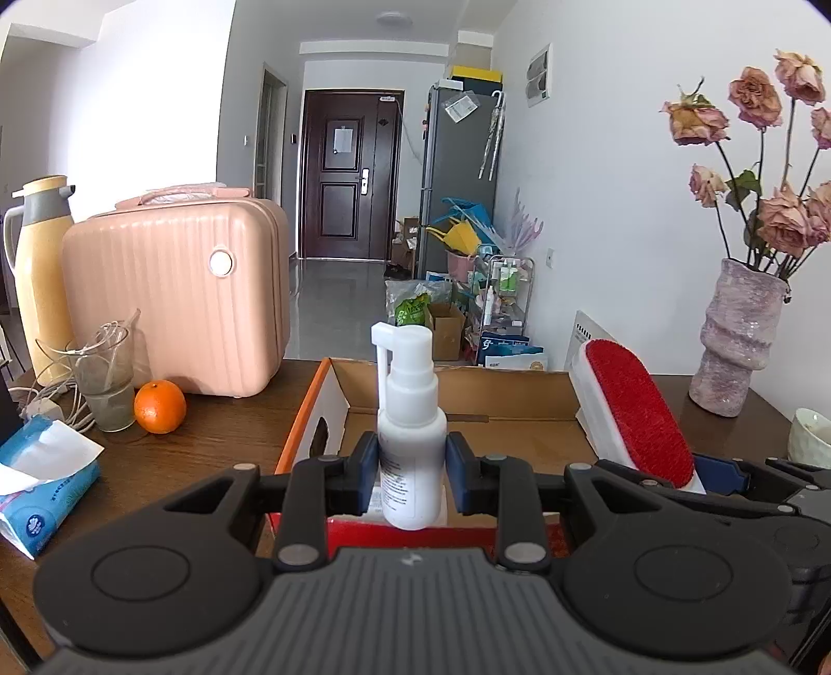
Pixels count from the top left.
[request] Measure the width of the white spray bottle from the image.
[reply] 2.4 centimetres
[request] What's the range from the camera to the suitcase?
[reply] 35.7 centimetres
